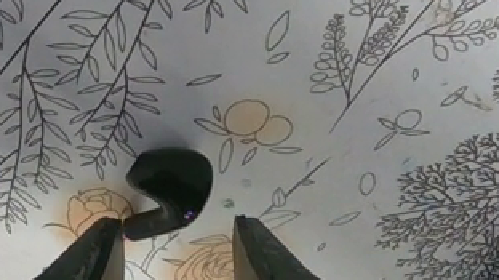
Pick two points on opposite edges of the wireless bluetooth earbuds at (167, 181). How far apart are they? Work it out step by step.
Physical size: about 2.0 cm
Edges: (167, 148), (167, 232)
Size in the image = 232 - 148 = 84 px
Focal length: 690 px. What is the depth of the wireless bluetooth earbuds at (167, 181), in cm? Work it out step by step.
Distance = focal length * physical size / size in the image = 690 * 2.0 / 84 = 16.4 cm
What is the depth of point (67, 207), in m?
0.164
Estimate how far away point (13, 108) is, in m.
0.144
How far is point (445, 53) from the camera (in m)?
0.144
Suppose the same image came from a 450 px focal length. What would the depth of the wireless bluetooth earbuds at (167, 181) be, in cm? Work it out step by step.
Distance = focal length * physical size / size in the image = 450 * 2.0 / 84 = 10.7 cm
